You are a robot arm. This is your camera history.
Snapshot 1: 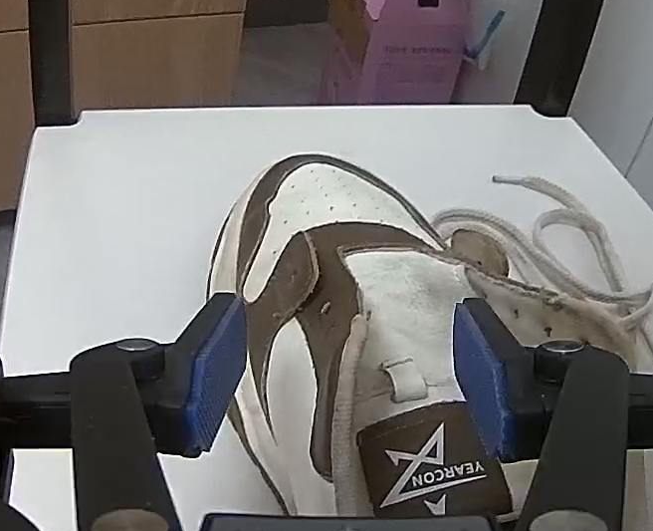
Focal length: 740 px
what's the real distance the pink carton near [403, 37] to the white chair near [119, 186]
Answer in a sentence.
The vector from the pink carton near [403, 37] to the white chair near [119, 186] has a length of 597mm.

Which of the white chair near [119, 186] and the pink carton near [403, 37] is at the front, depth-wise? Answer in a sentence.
Of the two, the white chair near [119, 186] and the pink carton near [403, 37], the one nearest the camera is the white chair.

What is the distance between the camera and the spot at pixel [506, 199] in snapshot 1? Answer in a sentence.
The estimated depth of the spot at pixel [506, 199] in snapshot 1 from the camera is 401mm.

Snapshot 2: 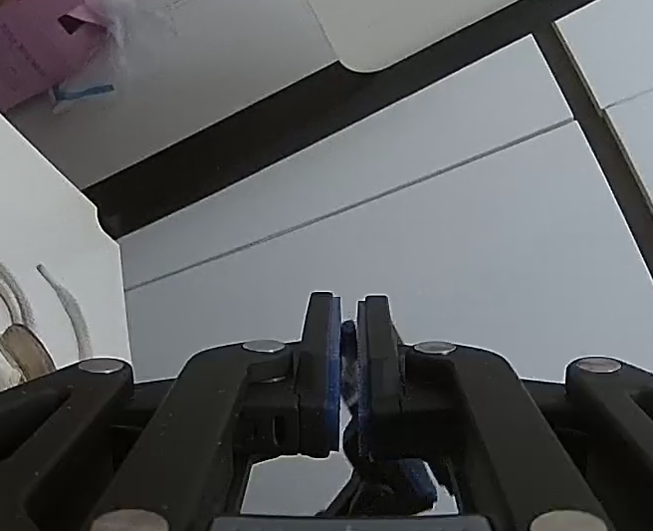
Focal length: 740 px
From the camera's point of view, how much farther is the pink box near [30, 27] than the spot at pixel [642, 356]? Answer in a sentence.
The depth offset of the pink box near [30, 27] relative to the spot at pixel [642, 356] is 217mm.

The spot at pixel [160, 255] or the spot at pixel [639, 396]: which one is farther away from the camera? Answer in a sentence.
In this photo, of the spot at pixel [160, 255] and the spot at pixel [639, 396], the more distant one is the spot at pixel [160, 255].

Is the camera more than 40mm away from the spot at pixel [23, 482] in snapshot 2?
Yes

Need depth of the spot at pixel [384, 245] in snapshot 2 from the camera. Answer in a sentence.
The z-distance from the camera to the spot at pixel [384, 245] in snapshot 2 is 670mm.

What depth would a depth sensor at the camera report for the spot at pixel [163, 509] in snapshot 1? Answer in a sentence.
From the lens, the spot at pixel [163, 509] in snapshot 1 is about 68mm away.

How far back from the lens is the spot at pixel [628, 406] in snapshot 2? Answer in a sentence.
Seen from the camera, the spot at pixel [628, 406] in snapshot 2 lies at a depth of 88mm.

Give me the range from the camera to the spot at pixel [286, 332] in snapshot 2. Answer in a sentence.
The depth of the spot at pixel [286, 332] in snapshot 2 is 673mm.

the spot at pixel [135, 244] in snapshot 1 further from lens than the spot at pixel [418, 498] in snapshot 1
Yes

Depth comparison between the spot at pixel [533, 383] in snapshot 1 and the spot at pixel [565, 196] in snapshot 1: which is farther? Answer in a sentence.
Between the spot at pixel [565, 196] in snapshot 1 and the spot at pixel [533, 383] in snapshot 1, the one that lies farther from the camera is the spot at pixel [565, 196] in snapshot 1.

